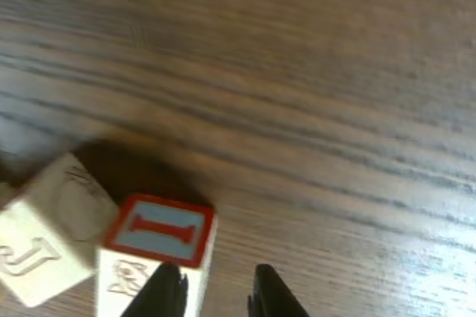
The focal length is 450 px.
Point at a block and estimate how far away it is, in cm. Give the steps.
Pixel: (32, 245)
Edge pixels: (17, 197), (86, 278)
Size in pixels = √((86 - 17)² + (278 - 197)²) = 106 px
Actual size ≈ 3.0 cm
Depth = focal length · actual size / size in pixels = 450 · 3.0 / 106 = 12.7 cm
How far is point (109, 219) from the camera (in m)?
0.15
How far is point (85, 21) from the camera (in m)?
0.13
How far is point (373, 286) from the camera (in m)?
0.15
